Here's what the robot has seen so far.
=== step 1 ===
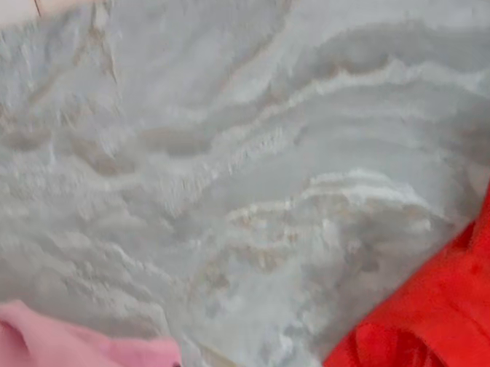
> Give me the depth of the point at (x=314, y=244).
0.302 metres
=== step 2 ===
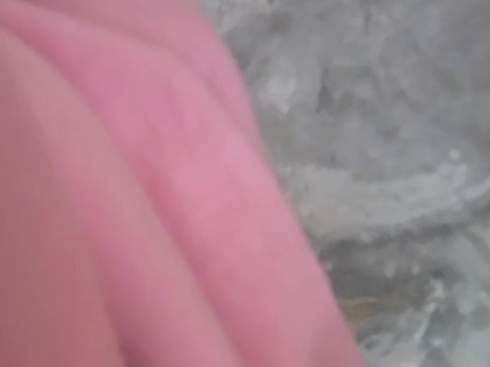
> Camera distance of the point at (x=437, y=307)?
0.102 metres
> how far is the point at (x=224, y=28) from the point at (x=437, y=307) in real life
0.063 metres
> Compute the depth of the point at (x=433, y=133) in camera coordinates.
0.103 metres
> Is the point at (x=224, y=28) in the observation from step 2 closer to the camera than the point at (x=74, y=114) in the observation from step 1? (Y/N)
Y
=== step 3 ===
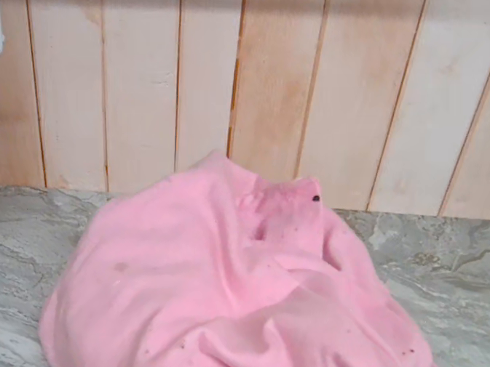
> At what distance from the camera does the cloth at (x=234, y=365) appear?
0.206 metres
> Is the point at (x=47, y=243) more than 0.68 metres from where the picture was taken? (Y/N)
N
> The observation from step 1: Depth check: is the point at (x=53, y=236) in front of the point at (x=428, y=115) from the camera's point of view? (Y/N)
Y
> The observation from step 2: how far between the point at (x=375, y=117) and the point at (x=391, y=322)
0.036 metres
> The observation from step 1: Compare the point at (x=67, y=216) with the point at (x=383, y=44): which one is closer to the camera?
the point at (x=67, y=216)
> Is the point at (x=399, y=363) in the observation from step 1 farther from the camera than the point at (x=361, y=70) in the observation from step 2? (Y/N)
Y
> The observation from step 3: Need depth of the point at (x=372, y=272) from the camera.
0.302 metres
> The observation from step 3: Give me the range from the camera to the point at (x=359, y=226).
0.457 metres
